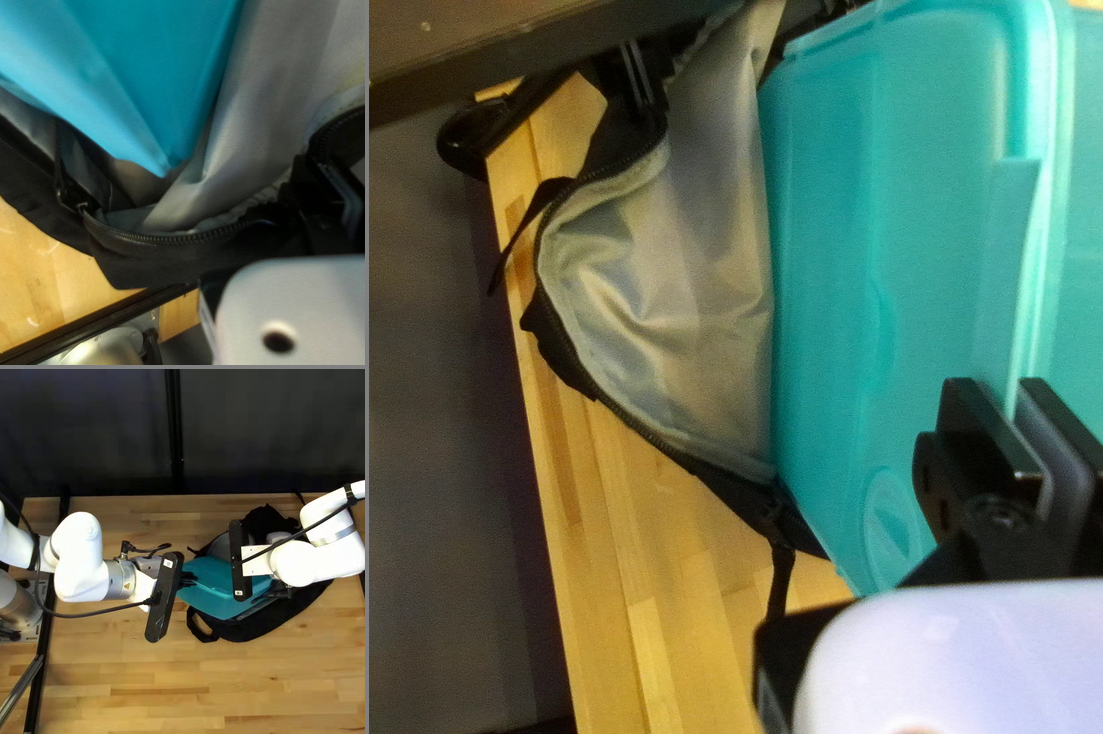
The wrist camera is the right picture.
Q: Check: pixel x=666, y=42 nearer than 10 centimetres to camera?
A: nope
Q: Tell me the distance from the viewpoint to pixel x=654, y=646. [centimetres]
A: Its depth is about 48.9 centimetres.
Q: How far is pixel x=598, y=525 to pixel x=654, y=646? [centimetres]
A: Looks like 9.7 centimetres.
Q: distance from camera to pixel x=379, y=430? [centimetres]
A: Approximately 62.5 centimetres.
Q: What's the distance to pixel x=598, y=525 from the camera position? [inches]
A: Its depth is about 21.0 inches.
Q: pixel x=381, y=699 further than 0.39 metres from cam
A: yep
